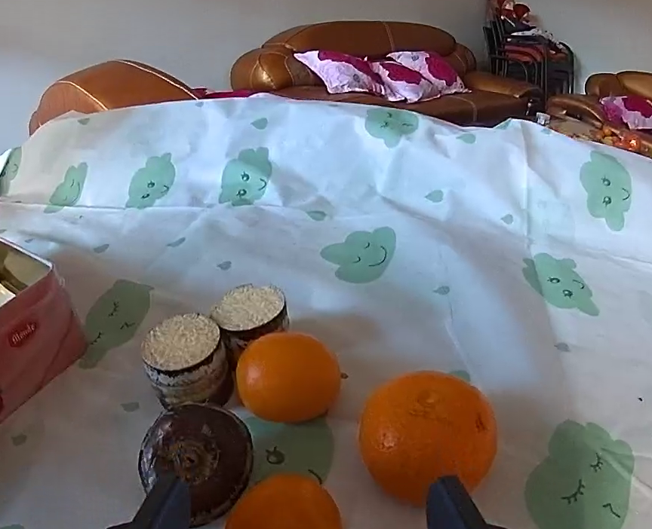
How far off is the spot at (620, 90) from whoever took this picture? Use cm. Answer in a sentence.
The photo places the spot at (620, 90) at a depth of 299.2 cm.

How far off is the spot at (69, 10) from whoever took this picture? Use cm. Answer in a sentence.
The distance from the camera to the spot at (69, 10) comes out to 186.3 cm.

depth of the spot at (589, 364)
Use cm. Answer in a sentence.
The distance between the lens and the spot at (589, 364) is 19.5 cm.

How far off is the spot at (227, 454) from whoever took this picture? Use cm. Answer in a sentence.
The camera sees the spot at (227, 454) at a depth of 13.5 cm.

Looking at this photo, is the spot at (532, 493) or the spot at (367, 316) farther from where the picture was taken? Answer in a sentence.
In terms of distance to the camera, between the spot at (532, 493) and the spot at (367, 316) the larger belongs to the spot at (367, 316).

